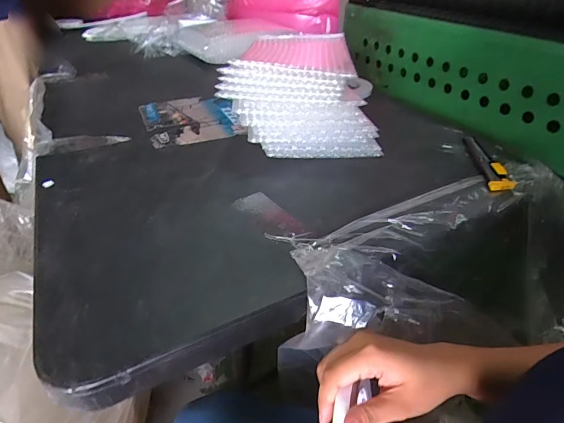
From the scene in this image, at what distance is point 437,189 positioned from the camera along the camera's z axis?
48.6cm

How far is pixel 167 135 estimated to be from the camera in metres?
0.602

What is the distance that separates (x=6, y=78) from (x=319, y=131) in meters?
1.067

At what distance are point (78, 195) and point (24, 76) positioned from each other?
964mm

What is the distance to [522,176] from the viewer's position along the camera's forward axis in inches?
20.82

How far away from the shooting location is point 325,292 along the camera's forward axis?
1.078ft

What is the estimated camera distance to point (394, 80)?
40.51 inches

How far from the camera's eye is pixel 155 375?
29.6cm

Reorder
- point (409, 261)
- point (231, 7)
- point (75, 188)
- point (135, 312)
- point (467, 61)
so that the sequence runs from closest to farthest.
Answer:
point (135, 312)
point (409, 261)
point (75, 188)
point (467, 61)
point (231, 7)

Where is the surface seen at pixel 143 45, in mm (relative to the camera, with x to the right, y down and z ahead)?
(-379, -453, 968)

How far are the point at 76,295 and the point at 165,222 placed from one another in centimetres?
12.3

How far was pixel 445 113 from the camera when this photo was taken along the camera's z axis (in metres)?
0.850

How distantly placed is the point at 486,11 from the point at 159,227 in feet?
2.843

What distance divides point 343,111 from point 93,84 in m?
0.602

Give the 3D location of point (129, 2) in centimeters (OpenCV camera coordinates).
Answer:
(-63.0, -86.3, 146.7)

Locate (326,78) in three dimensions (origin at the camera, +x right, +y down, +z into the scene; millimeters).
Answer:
(64, -191, 510)

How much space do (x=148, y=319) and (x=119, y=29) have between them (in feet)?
3.879

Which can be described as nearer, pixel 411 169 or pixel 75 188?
pixel 75 188

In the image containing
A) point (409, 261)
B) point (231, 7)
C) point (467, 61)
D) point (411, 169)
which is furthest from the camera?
point (231, 7)

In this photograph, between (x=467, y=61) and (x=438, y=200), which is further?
(x=467, y=61)

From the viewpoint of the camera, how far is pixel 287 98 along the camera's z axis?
0.515 meters

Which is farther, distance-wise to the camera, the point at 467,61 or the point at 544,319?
the point at 467,61

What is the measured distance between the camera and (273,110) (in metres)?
0.511
